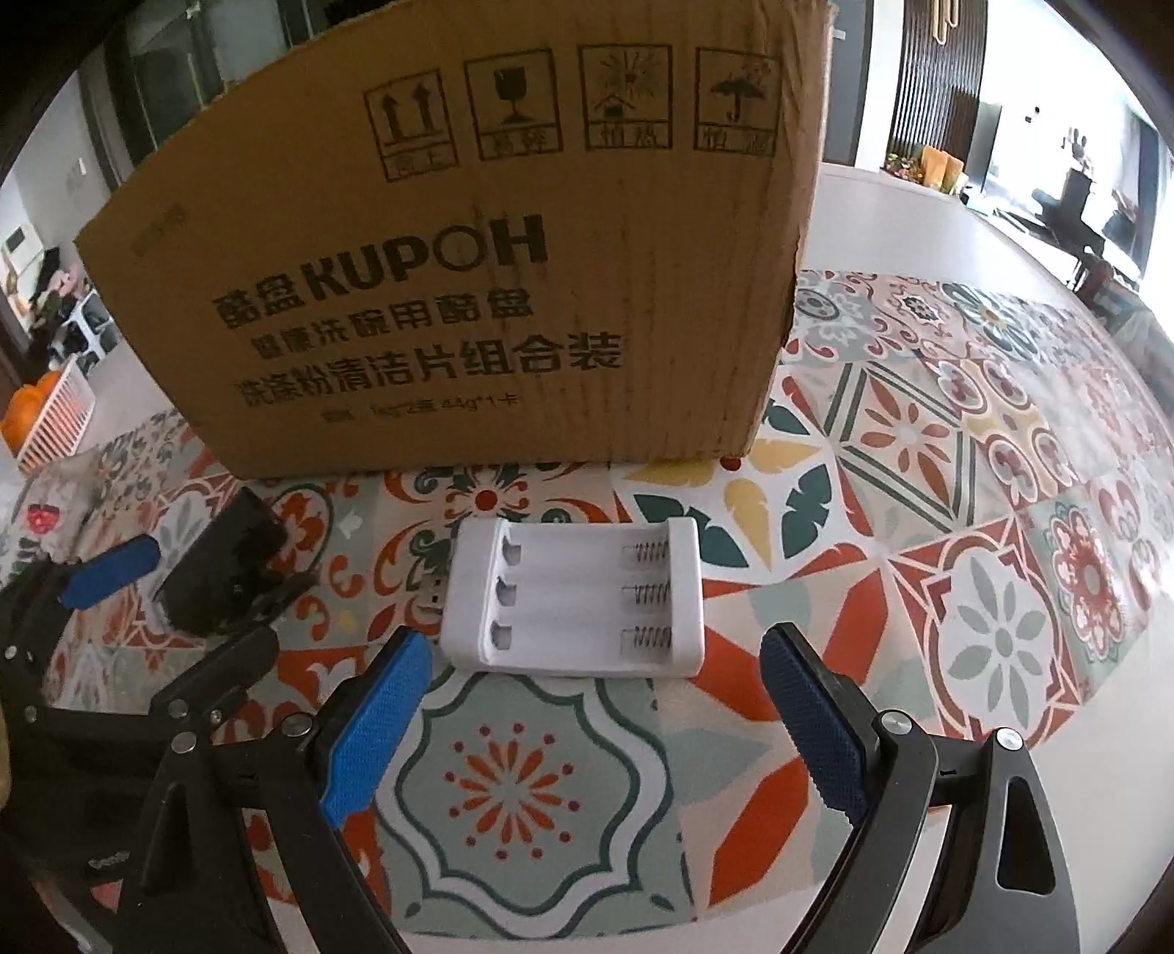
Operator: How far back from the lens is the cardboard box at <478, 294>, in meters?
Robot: 0.100 m
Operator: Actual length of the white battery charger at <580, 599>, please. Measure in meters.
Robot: 0.074 m
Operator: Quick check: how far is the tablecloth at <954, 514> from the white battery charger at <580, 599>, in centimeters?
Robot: 15.7 cm
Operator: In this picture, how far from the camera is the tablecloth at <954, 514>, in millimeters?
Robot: 145 mm
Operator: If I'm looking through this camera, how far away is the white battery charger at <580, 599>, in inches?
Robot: 5.3 in
